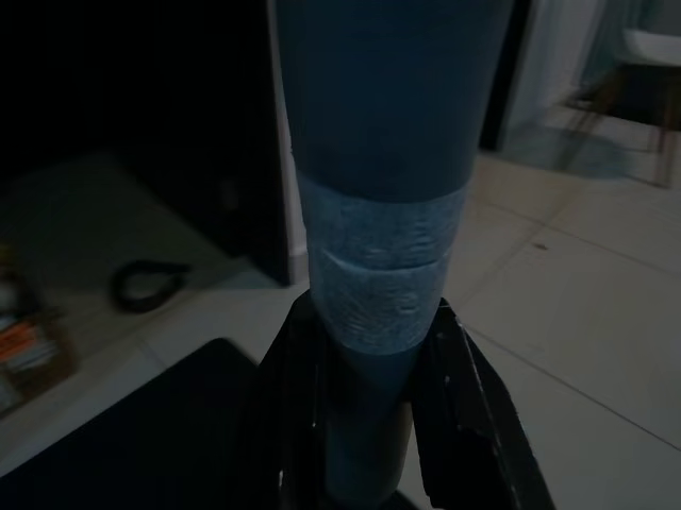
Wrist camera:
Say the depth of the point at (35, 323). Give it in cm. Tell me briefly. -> 85.7 cm, roughly.
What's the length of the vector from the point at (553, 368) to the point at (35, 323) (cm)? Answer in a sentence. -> I get 108.5 cm.
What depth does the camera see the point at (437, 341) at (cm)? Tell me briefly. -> 7.2 cm from the camera.
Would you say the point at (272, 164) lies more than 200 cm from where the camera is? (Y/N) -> N
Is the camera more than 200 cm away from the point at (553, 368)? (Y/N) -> N
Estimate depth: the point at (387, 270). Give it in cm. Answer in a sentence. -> I'd say 6.0 cm.
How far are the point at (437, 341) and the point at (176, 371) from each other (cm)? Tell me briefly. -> About 97.8 cm.
